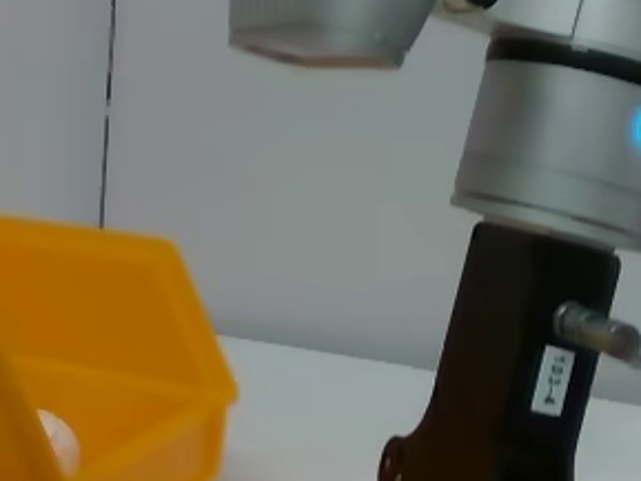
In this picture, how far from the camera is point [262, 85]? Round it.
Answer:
92 cm
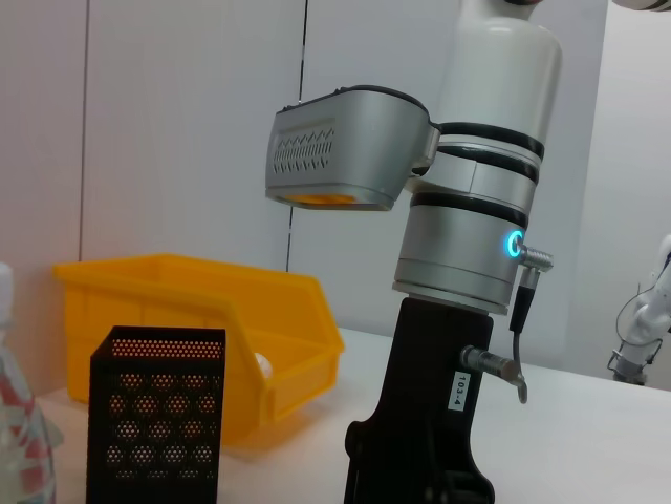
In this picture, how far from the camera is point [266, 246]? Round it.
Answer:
94 cm
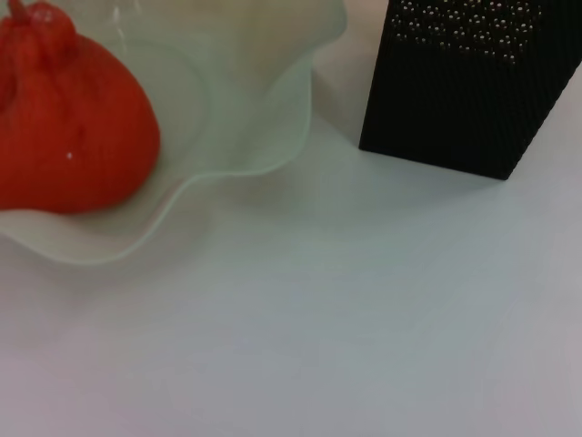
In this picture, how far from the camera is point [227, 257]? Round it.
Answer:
25 cm
